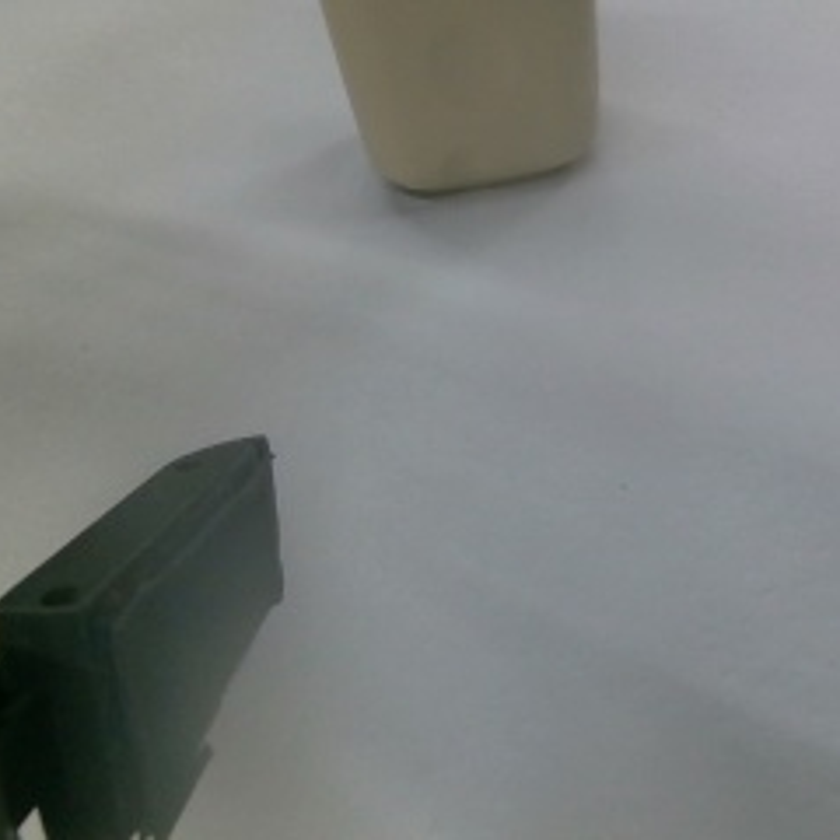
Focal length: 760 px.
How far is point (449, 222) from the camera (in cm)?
25.4
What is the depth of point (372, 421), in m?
0.20
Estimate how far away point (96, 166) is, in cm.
31.1
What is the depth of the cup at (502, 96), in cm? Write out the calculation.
Actual span: about 7.9 cm
Edges: (348, 96), (596, 96)
Span in the image = 596 - 348 = 248 px
Depth = focal length * actual span / span in the image = 760 * 7.9 / 248 = 24.2 cm
